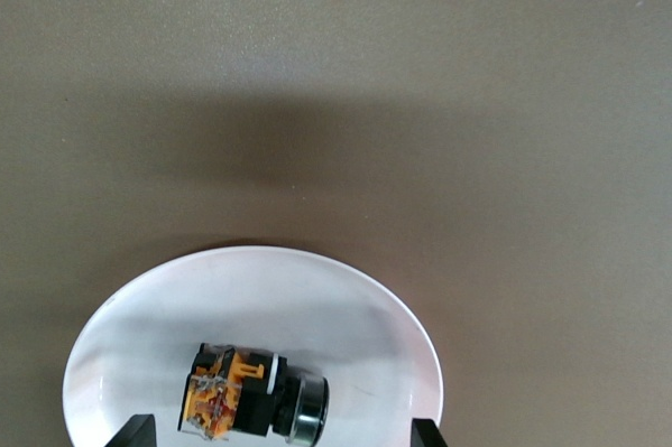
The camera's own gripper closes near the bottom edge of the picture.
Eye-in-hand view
Q1. Is the orange switch near [248, 394] on the gripper's right or left side?
A1. The lateral correction needed for the orange switch near [248, 394] is to the left.

Q2. How far is the pink plate near [324, 296] from me, looking through this camera? Roughly is fine.
A2. By my estimate, the pink plate near [324, 296] is 21 cm from the camera.

Q3. how much do i slide the jaws over and up or down so they're lined up on the pink plate near [324, 296]
Roughly is fine.
A3. To aim the arm at the pink plate near [324, 296], jog it 2 cm to the right and 4 cm up.

Q4. How far is it, along the gripper's heading, from the fingertips to the orange switch near [248, 394]? Roughly is fine.
A4. For the fingertips to be even with the orange switch near [248, 394], the arm must advance 3 cm.

